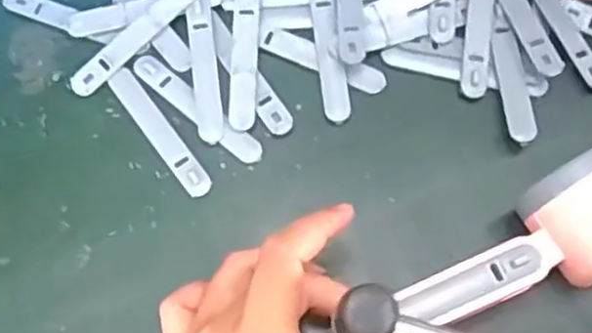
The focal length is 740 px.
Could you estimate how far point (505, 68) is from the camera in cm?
42.7

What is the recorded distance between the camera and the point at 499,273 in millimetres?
353

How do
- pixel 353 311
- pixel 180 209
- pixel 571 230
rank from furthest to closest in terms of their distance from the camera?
pixel 180 209
pixel 571 230
pixel 353 311

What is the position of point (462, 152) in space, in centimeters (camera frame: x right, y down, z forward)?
(9.4, -0.8, 42.3)

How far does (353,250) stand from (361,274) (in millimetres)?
14

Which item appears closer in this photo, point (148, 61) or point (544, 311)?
point (544, 311)

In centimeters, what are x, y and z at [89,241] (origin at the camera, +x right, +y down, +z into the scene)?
(-11.5, 4.2, 41.0)

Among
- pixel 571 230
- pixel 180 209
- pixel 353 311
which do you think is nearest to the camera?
pixel 353 311

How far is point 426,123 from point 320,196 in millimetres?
74

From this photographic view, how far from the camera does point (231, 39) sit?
44.2cm

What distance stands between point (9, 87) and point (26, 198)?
0.072 metres

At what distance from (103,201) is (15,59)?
109 millimetres

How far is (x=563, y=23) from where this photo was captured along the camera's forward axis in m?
0.434

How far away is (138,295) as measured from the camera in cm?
40.4

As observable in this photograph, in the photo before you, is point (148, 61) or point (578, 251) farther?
point (148, 61)

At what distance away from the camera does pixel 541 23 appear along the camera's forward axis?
0.433 meters

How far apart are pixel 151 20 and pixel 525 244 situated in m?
0.248

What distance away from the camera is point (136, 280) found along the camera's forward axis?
405mm

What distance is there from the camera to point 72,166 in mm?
426

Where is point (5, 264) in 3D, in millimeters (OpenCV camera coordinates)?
(-162, 55, 410)

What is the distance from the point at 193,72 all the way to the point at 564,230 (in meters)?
0.221

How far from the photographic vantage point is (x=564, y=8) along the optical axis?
17.25 inches
